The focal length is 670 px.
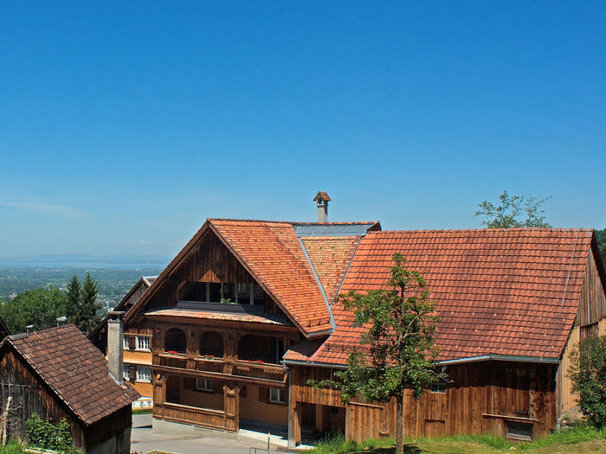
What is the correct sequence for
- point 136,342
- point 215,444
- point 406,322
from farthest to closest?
point 136,342 > point 215,444 > point 406,322

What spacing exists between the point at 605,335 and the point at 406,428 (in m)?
7.37

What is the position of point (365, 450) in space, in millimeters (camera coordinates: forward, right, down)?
(21209, 1717, 6826)

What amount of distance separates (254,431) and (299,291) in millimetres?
6725

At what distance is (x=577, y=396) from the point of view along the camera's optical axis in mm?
25683

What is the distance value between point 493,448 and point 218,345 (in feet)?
43.2

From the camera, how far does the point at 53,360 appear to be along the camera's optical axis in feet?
63.7

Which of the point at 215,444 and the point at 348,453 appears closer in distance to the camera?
the point at 348,453

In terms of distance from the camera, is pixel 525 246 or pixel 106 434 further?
pixel 525 246

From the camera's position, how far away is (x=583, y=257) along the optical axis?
26513 millimetres

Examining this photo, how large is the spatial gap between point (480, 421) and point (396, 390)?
7.62 meters

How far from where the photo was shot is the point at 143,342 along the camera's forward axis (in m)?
40.5

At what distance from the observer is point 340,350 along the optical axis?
2599 centimetres

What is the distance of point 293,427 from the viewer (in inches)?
1073

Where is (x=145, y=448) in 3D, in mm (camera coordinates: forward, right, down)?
(26178, -6382, 8937)

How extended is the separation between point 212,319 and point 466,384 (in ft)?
36.1

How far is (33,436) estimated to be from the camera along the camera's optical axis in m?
18.1

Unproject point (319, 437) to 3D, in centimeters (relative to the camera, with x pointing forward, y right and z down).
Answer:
(2803, 48, 859)

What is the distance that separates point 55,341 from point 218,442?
1023cm

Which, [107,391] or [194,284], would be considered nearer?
[107,391]

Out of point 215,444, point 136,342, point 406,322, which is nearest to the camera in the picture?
point 406,322

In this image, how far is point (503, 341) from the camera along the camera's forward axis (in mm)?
24481

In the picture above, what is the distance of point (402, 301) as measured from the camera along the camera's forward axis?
18823mm
